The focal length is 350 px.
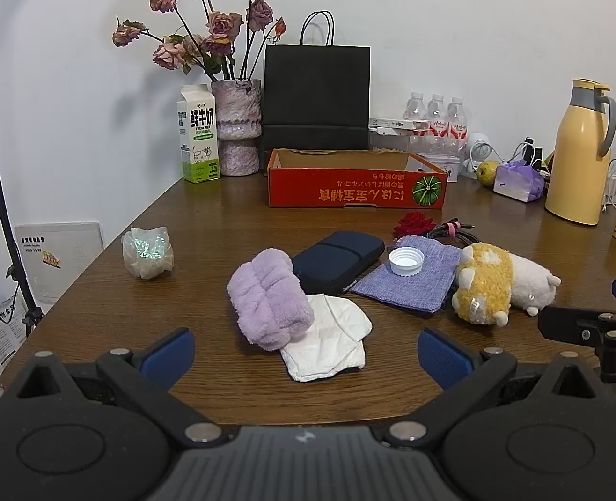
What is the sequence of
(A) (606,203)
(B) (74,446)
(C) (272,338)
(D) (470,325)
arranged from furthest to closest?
1. (A) (606,203)
2. (D) (470,325)
3. (C) (272,338)
4. (B) (74,446)

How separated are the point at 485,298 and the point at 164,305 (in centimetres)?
30.9

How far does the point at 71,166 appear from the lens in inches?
35.64

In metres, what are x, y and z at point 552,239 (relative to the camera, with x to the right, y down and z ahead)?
(0.431, -0.018, 0.507)

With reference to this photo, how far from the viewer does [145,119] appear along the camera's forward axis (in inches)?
34.26

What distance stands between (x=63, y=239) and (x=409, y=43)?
1.259 metres

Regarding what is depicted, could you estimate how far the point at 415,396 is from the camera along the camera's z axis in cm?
23.2

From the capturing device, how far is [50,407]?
0.176ft

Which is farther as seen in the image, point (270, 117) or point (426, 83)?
point (426, 83)

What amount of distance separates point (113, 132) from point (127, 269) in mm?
692

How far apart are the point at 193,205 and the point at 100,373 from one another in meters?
0.585

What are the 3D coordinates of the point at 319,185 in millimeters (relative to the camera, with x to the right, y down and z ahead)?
(20, -112, 596)

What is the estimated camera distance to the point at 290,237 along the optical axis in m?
0.498

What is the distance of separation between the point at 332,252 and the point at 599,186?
2.080 feet

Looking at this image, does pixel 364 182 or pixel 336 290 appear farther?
pixel 364 182

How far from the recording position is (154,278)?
0.382 metres

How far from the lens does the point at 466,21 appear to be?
2.547 feet

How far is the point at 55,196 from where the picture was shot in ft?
3.087

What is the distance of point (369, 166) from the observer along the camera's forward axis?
31.78 inches

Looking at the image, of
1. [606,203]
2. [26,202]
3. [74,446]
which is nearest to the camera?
[74,446]

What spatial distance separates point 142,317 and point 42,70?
1032mm

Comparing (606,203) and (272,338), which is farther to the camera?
(606,203)

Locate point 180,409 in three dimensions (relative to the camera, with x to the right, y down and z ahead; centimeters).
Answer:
(-2.7, 3.4, 6.5)
